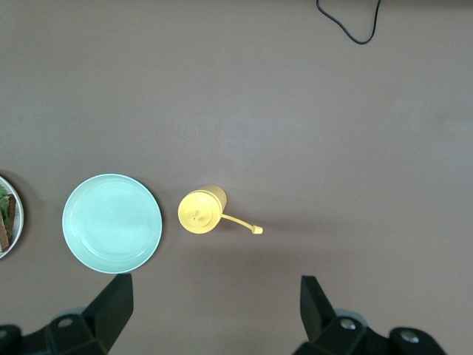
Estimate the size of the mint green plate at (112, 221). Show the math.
True span ≈ 19.7 cm
Edges: (111, 174), (111, 273)
Span in the image = 273 - 174 = 99 px
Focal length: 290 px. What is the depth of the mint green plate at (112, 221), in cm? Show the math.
Distance = focal length · true span / span in the image = 290 · 19.7 / 99 = 57.7 cm
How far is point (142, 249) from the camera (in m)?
0.575
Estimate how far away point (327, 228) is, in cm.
57.6
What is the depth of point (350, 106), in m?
0.565
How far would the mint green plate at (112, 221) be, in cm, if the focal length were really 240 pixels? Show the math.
Distance = focal length · true span / span in the image = 240 · 19.7 / 99 = 47.8 cm
